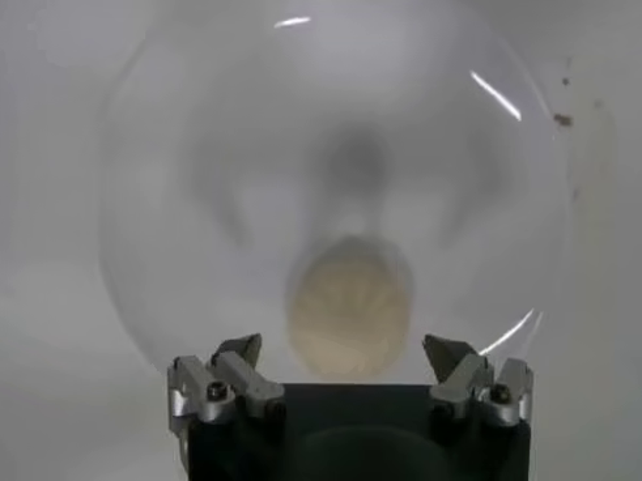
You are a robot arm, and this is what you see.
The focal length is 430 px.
- Camera-to-point (317, 350) range?
- around 295 mm
- Distance of point (187, 69) from camera < 200 mm? Reply YES or NO.
- NO
- How distant is the bun at (349, 310) from point (545, 199)?
- around 160 mm
- how far away is the bun at (349, 310) from the camera in this shot
- around 296 mm
- what depth is point (545, 199) at
- around 302 mm
- Depth to point (304, 191), please.
- around 294 mm
- What's the range from the camera to point (409, 268)?
- around 299 mm
- Estimate how far from the lens point (398, 62) is.
- around 291 mm
